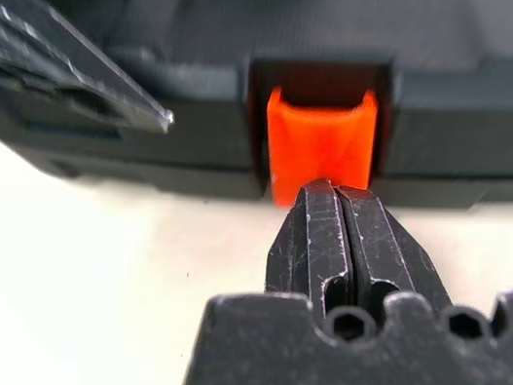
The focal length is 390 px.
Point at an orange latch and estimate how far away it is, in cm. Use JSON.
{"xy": [315, 141], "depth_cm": 9.7}
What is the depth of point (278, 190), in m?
0.114
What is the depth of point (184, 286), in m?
0.123
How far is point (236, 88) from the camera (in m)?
0.090
